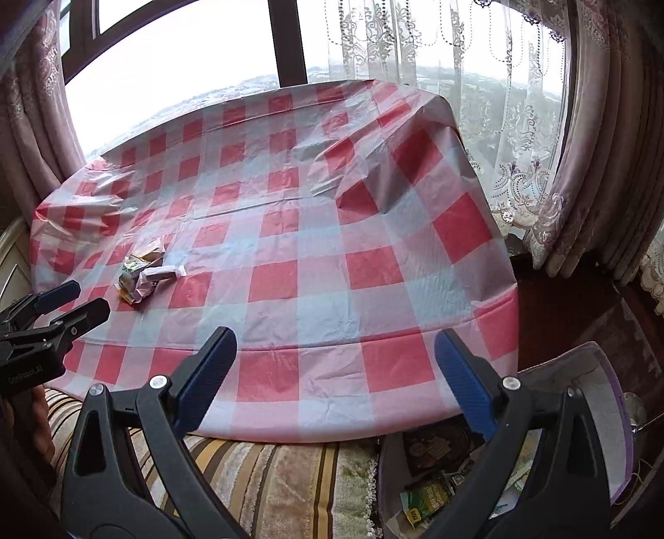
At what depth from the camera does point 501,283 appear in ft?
0.69

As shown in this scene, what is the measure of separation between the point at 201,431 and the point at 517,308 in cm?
30.0

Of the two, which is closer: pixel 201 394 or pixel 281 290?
pixel 201 394

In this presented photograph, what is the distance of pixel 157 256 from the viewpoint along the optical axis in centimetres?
32.8

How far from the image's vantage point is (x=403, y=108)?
1.016ft

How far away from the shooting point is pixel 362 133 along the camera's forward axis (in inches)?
14.31

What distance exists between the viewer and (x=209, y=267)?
1.003 ft

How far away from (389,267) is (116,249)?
506 millimetres

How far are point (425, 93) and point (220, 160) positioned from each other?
1.354 feet

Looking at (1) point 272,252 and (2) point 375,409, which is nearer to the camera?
(2) point 375,409

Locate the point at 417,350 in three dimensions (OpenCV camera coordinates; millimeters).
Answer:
(70, 80, 205)

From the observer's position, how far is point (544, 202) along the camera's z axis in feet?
2.60

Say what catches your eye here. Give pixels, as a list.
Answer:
- box (601,398)

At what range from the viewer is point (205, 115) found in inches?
19.22

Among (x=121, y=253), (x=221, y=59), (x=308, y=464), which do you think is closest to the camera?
(x=308, y=464)

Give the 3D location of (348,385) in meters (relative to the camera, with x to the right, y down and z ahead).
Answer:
(0.010, 0.103, 0.188)

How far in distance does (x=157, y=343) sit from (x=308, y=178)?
0.34 m

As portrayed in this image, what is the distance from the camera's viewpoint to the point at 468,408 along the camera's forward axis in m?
0.07
